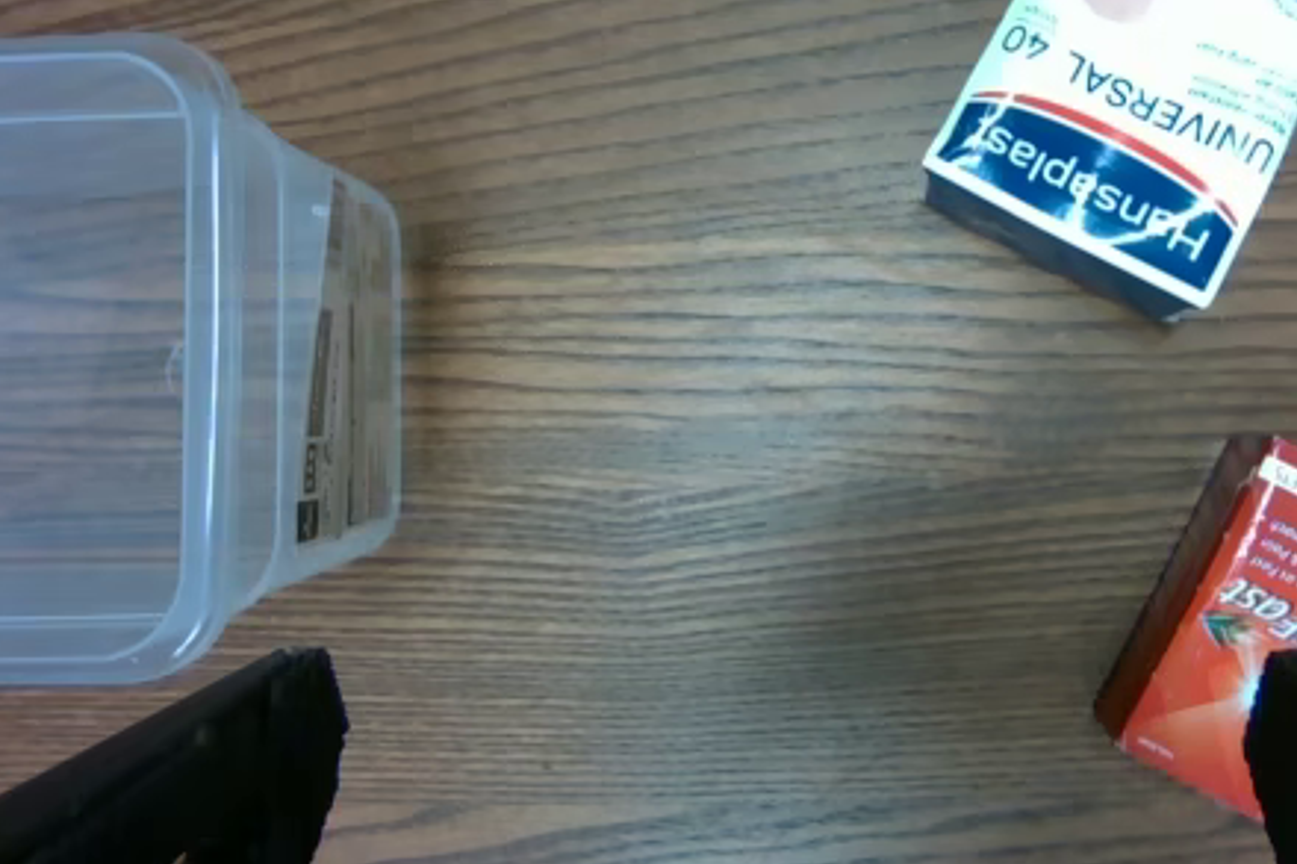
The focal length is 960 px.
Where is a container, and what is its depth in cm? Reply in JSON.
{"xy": [125, 461], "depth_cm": 29.7}
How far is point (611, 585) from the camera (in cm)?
28.0
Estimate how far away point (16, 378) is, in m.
0.302
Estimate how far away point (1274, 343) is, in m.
0.265
